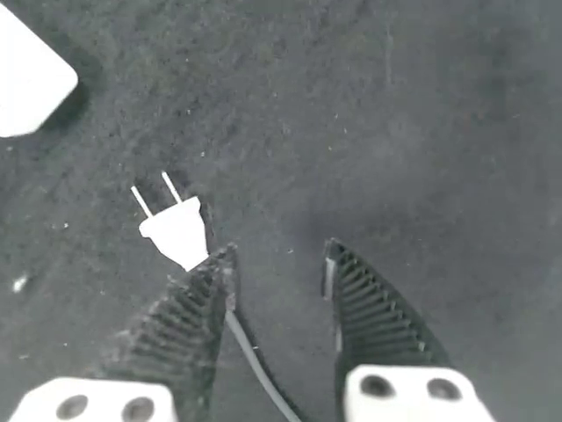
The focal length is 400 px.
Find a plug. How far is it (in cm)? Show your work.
Pixel: (176, 229)
Endpoints: (139, 228), (200, 216)
Size in the image = sqrt((200 - 139)^2 + (228 - 216)^2) = 62 px
Physical size ≈ 2.5 cm
Distance = focal length * physical size / size in the image = 400 * 2.5 / 62 = 16.1 cm
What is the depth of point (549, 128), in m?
0.18
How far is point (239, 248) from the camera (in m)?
0.17
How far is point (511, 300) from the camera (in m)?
0.20
